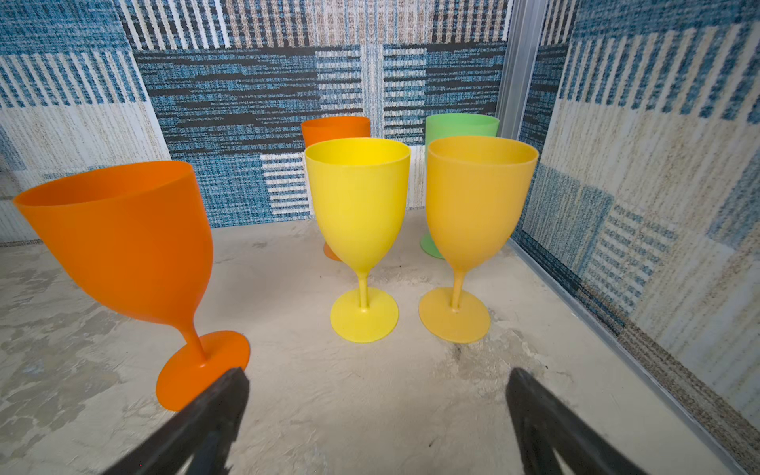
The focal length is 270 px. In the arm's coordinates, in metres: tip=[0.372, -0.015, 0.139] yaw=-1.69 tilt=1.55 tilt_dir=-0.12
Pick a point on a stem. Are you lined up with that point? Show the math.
Stem: pixel (457, 272)
Spot straight below the gripper: below the picture
Error right in the picture: about 0.079 m
Error up in the picture: about 0.149 m
Picture right, in the arm's axes = (cos(yaw), sin(yaw)) = (cos(-1.69), sin(-1.69)) = (-0.119, -0.993)
Picture up, in the arm's axes = (-sin(yaw), cos(yaw)) = (0.993, -0.119)
Move = error right * picture right + error up * picture up = 0.079 * (-0.119, -0.993) + 0.149 * (0.993, -0.119) = (0.139, -0.096) m
Target = tip + move = (0.372, -0.015) + (0.139, -0.096) = (0.511, -0.111) m
Distance to move = sqrt(0.139^2 + (-0.096)^2) = 0.169 m
Lined up (within 0.02 m)? 0.169 >= 0.02, so no
